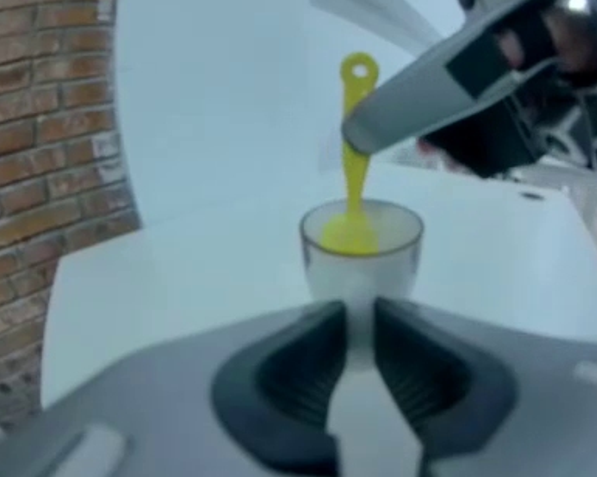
please estimate depth for the point at (388, 177)
(Unit: mm) Answer: I'd estimate 525 mm.
How far off is the slim yellow plastic brush from whoever took this picture in mm? Answer: Roughly 110 mm from the viewpoint.
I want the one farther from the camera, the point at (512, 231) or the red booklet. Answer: The camera can't see the red booklet from here.
What distance separates the point at (500, 254) from the camera in mm? Answer: About 215 mm.
